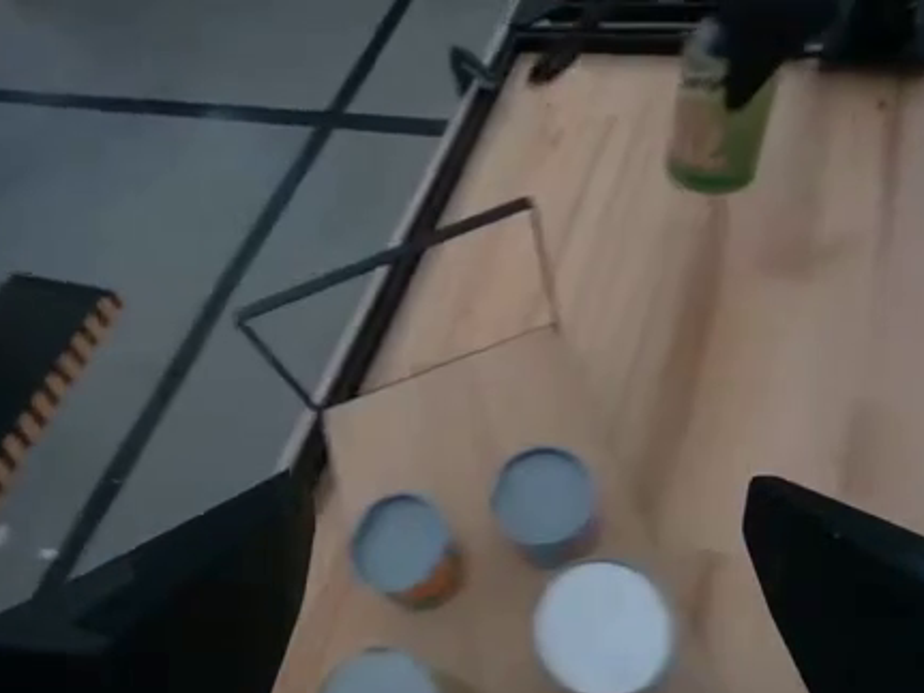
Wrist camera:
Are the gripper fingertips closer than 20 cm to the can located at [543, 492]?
no

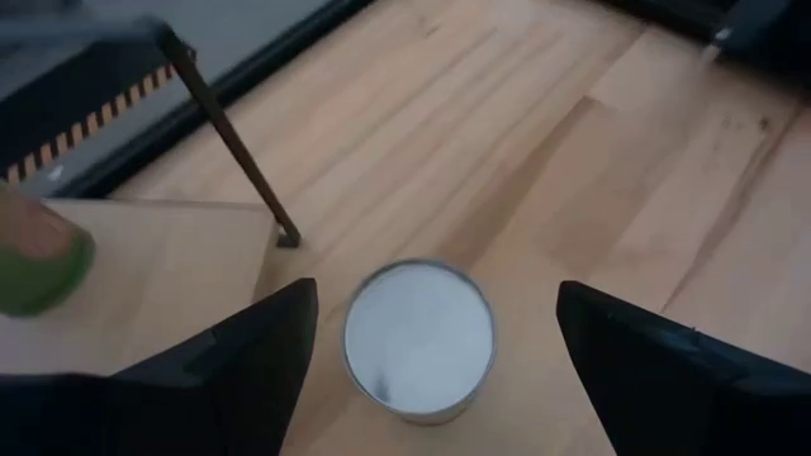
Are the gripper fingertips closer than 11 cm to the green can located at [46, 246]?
no

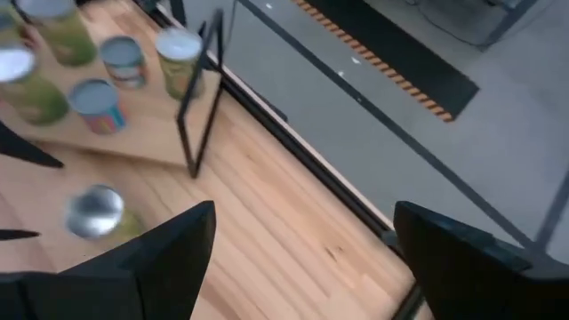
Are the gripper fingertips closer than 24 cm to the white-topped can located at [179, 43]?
no

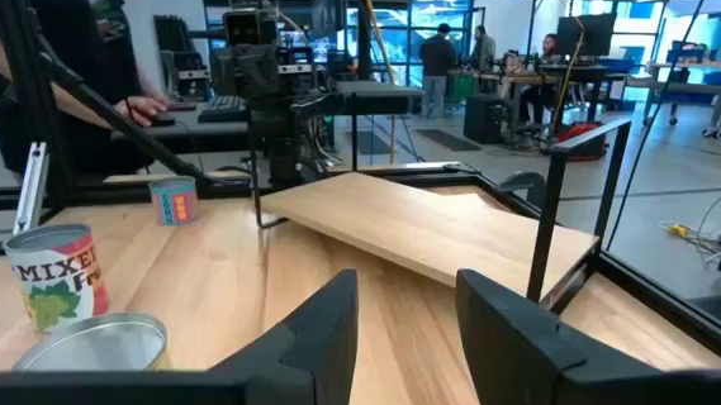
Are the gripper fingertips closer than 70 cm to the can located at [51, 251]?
yes

